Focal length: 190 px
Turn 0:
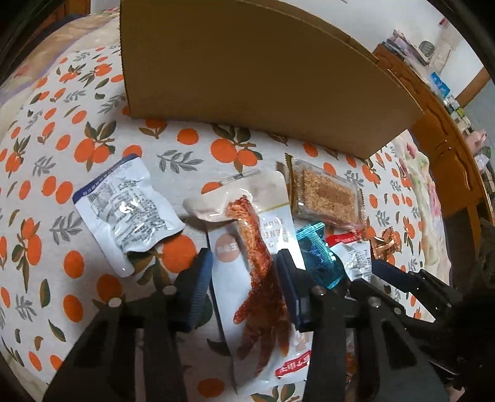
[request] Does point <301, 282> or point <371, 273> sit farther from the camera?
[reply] Point <371, 273>.
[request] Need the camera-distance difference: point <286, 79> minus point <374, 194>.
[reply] -96 mm.
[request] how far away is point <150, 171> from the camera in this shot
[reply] 139 mm.
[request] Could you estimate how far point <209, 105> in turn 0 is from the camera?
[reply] 151 mm.
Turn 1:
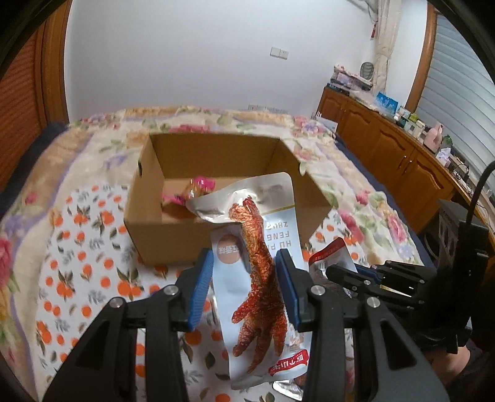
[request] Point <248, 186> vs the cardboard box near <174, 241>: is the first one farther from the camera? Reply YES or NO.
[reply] NO.
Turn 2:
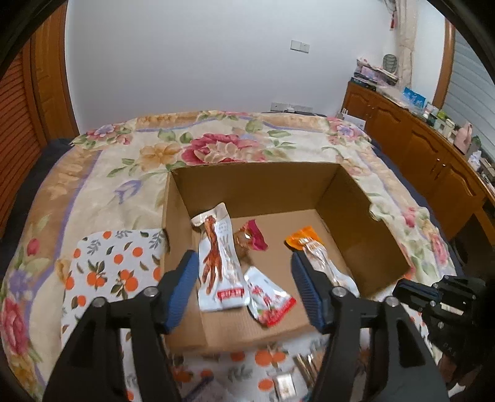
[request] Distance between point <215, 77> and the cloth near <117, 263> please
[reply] 1482 mm.
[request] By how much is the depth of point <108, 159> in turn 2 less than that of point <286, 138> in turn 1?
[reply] 335 mm.
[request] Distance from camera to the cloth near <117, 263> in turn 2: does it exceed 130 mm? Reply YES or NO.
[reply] YES.
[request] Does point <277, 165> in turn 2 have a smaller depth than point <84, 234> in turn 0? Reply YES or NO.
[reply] NO.
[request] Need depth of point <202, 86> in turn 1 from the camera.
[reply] 1400 mm.
